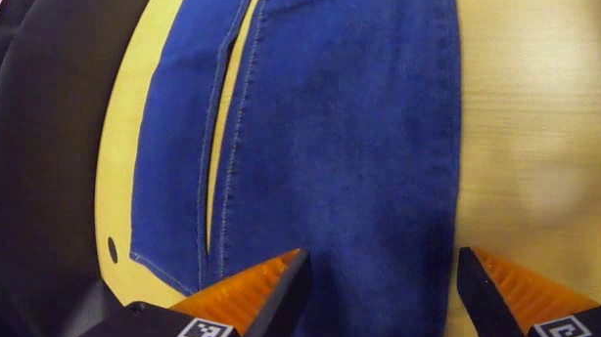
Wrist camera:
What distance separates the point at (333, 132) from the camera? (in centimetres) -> 18.9
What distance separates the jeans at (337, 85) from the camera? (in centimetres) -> 18.8
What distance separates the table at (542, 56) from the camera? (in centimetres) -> 12.1
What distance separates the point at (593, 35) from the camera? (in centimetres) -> 9.9
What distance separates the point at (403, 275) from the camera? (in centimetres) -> 15.9
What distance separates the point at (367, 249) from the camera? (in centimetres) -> 16.9
